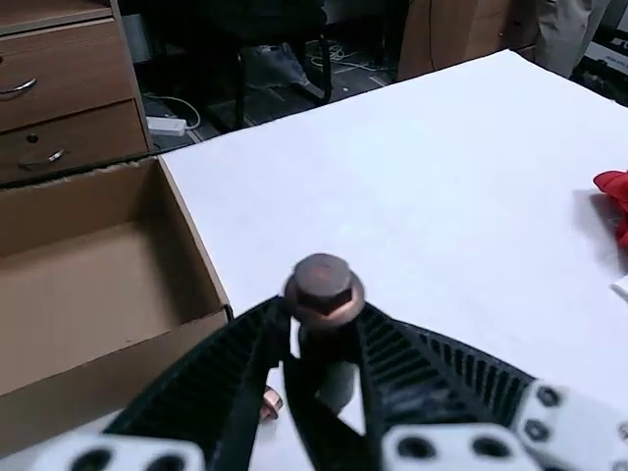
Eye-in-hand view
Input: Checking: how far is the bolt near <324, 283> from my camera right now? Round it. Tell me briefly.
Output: About 12 centimetres.
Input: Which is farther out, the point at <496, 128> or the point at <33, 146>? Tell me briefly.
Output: The point at <33, 146> is further.
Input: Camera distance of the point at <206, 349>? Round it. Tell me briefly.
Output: Close to 10 centimetres.
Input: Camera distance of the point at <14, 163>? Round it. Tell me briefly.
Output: 102 centimetres, roughly.
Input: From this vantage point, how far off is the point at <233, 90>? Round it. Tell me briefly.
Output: 187 centimetres from the camera.
